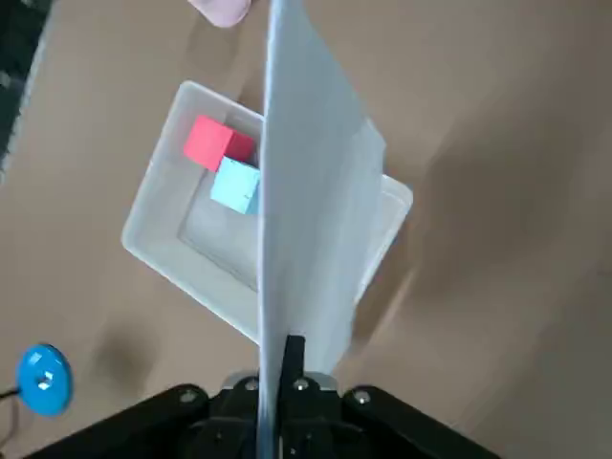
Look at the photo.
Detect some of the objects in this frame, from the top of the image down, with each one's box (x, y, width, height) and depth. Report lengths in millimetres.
1. white plastic container: [122, 81, 290, 261]; 578 mm
2. pink object: [184, 116, 70, 56]; 496 mm
3. light blue cube: [210, 157, 50, 57]; 485 mm
4. blue round disc: [17, 344, 56, 72]; 710 mm

